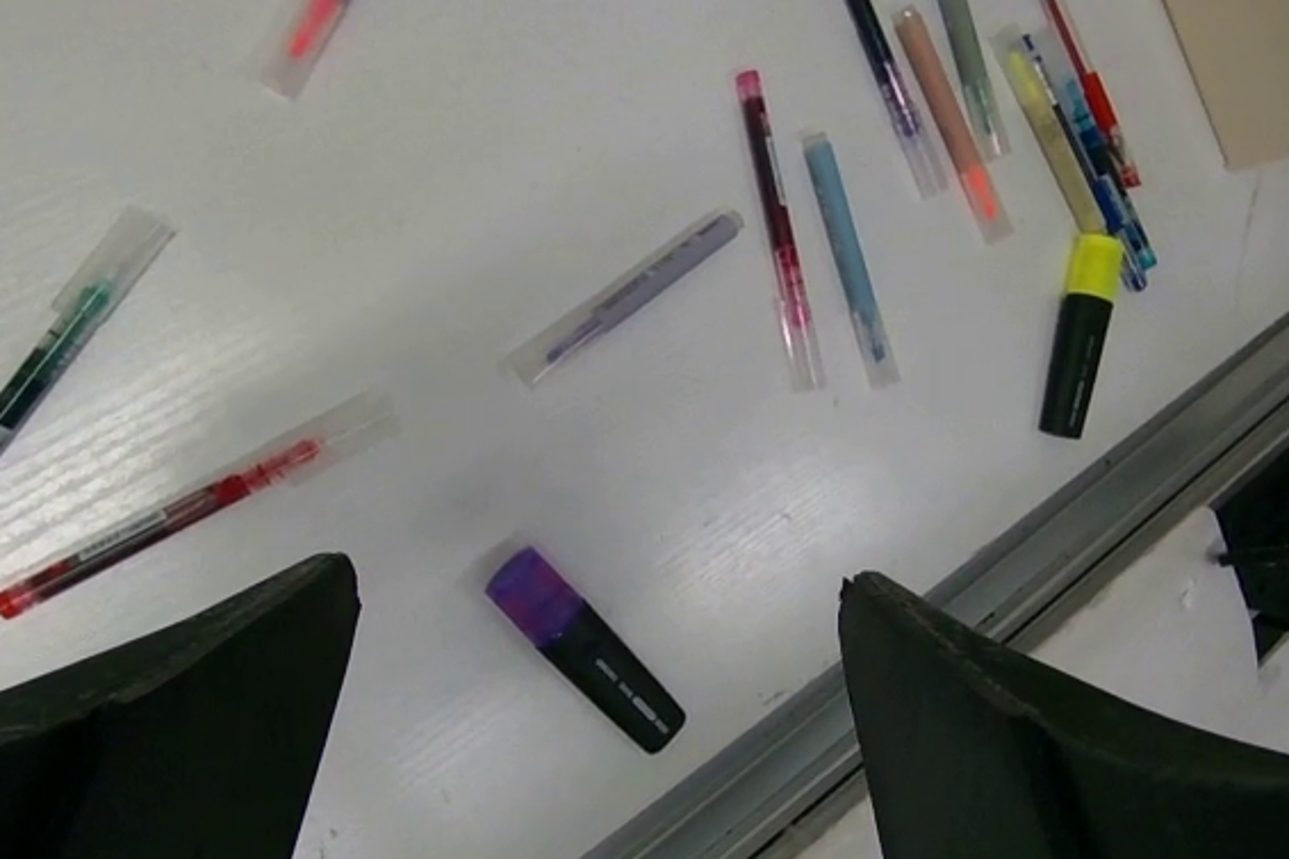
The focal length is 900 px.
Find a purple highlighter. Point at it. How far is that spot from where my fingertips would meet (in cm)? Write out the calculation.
Where the fingertips would meet: at (592, 582), depth: about 14.9 cm
Purple highlighter: at (584, 652), depth: about 35.7 cm
Forward = object depth - fingertip depth = 35.7 - 14.9 = 20.8 cm
Right of the fingertips: about -1.2 cm
Down from the fingertips: about 5.1 cm
Distance = sqrt(forward^2 + right^2 + down^2) = sqrt(20.8^2 + (-1.2)^2 + 5.1^2) = 21.4 cm
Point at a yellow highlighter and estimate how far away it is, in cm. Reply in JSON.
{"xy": [1080, 338], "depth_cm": 45.8}
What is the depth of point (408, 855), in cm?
35.0
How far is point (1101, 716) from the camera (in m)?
0.084
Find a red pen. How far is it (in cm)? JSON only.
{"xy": [174, 509], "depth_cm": 30.8}
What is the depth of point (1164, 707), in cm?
51.1
